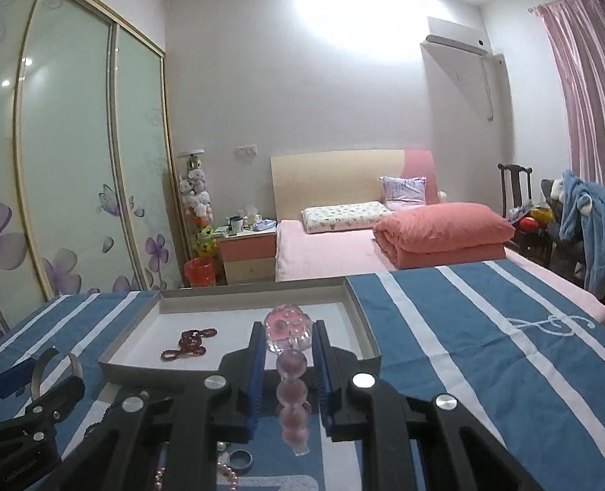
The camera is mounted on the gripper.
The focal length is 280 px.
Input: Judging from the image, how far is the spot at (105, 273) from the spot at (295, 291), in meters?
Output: 1.307 m
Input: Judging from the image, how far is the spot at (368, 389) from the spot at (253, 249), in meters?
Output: 2.029 m
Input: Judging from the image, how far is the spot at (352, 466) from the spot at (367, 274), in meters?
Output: 0.374 m
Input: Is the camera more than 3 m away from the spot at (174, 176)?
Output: No
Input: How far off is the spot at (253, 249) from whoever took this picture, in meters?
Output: 2.062 m
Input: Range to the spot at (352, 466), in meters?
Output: 0.157 m
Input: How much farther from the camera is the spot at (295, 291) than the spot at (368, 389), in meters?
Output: 0.356 m
